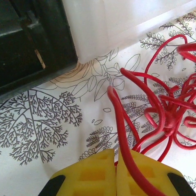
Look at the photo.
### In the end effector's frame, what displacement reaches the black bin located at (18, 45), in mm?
36 mm to the left, 64 mm up, 9 mm back

